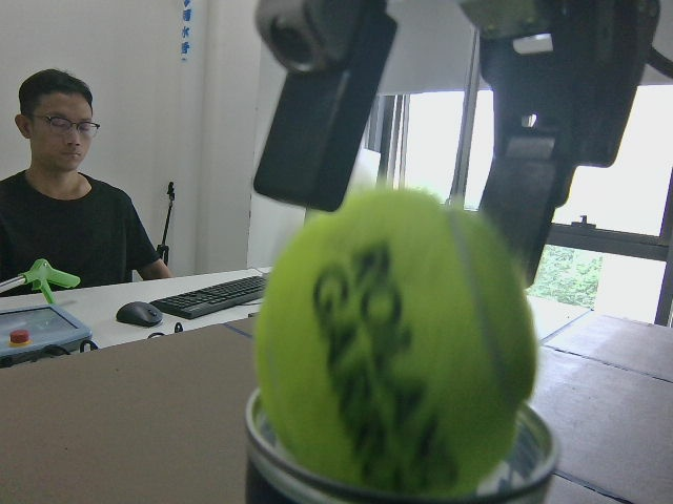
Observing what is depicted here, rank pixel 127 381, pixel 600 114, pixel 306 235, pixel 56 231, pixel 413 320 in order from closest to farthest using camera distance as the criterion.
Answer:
pixel 600 114 → pixel 413 320 → pixel 306 235 → pixel 127 381 → pixel 56 231

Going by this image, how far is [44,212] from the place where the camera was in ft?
4.47

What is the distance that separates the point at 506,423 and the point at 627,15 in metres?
0.14

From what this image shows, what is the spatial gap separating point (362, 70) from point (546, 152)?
0.07m

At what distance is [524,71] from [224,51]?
8.367 feet

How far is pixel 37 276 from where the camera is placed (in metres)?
1.08

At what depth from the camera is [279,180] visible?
0.17 metres

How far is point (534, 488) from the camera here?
217 mm

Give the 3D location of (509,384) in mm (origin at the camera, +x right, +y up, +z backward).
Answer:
(63, -47, -178)

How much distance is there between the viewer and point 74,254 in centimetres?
140.3

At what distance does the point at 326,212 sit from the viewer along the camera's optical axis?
0.590ft

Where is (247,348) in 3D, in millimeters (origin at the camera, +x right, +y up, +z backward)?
(-134, -140, -732)

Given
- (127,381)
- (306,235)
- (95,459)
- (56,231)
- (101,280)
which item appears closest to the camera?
(306,235)

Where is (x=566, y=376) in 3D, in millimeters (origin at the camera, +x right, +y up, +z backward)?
(345, -183, -735)

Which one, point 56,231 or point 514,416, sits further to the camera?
point 56,231

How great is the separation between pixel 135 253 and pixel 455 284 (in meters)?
1.58

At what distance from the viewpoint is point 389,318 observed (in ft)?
0.58

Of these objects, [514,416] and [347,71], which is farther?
[514,416]

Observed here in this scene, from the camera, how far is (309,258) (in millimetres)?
191

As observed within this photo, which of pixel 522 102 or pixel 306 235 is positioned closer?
pixel 522 102

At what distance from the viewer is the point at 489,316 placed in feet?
0.57

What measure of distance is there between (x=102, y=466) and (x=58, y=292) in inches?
38.70

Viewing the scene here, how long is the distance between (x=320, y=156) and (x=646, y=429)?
24.15 inches
